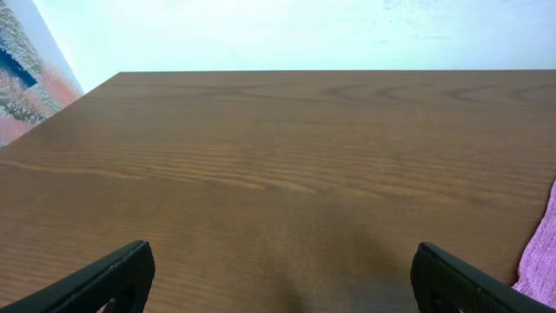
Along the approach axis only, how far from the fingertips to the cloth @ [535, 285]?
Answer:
Something like 8.5 cm.
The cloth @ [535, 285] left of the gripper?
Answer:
No
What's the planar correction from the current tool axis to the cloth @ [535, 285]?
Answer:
It's 20.4 cm to the right and 11.8 cm down.
